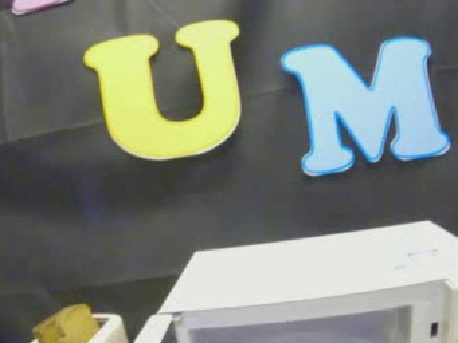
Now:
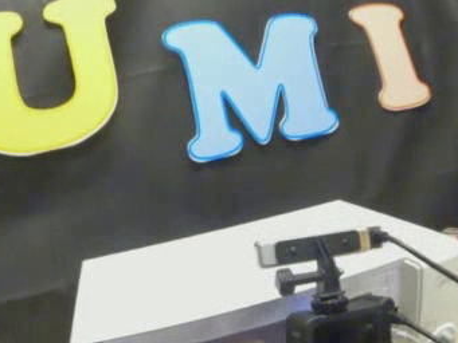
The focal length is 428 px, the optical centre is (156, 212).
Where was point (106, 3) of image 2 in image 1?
[230, 28]
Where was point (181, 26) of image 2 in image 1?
[299, 49]
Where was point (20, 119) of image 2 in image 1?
[156, 129]
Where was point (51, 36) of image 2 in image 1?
[183, 57]
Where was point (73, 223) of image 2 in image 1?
[196, 220]
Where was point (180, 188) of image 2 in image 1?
[293, 197]
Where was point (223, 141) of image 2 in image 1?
[335, 157]
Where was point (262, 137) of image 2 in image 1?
[373, 155]
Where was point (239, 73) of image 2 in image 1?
[353, 94]
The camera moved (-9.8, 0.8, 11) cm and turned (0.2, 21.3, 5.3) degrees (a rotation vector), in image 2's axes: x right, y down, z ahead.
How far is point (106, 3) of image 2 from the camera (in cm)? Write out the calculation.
In image 1: (230, 28)
Lens distortion: too large to triangulate
Depth by eye: about 77.4 cm
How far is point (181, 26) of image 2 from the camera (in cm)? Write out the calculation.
In image 1: (299, 49)
Lens distortion: too large to triangulate
Depth by eye: about 80.7 cm
